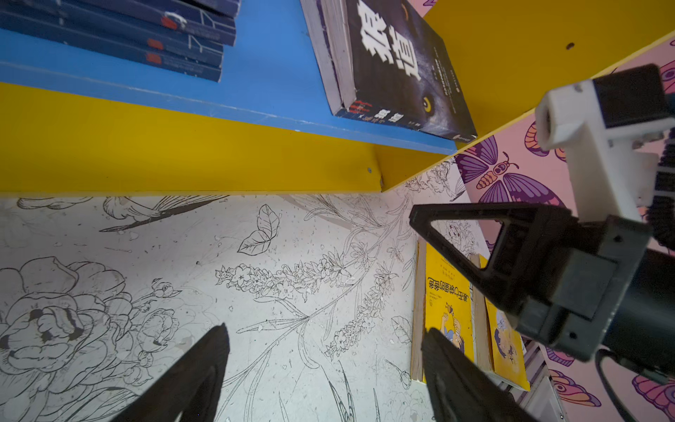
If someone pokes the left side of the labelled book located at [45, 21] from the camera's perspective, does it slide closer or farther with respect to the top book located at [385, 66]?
closer
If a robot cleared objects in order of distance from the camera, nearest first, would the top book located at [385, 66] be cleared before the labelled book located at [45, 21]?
no
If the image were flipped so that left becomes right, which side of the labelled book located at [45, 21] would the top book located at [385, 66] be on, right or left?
left
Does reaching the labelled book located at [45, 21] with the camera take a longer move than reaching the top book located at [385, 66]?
no
